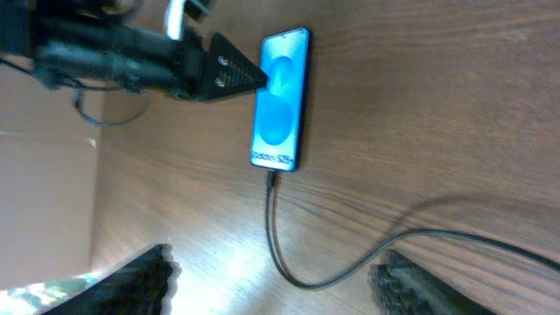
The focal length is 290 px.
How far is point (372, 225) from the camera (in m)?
0.255
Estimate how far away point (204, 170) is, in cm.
44.4
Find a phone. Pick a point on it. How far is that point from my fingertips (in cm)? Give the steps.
Where the fingertips would meet: pixel (276, 260), depth: about 9.5 cm
Phone: pixel (284, 47), depth: about 32.7 cm
Ahead = object depth - fingertip depth = 32.7 - 9.5 = 23.2 cm
Right of the fingertips: about 0.9 cm
Down from the fingertips: about -16.0 cm
Total distance = sqrt(ahead^2 + right^2 + down^2) = sqrt(23.2^2 + 0.9^2 + (-16.0)^2) = 28.2 cm
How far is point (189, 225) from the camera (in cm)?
46.6
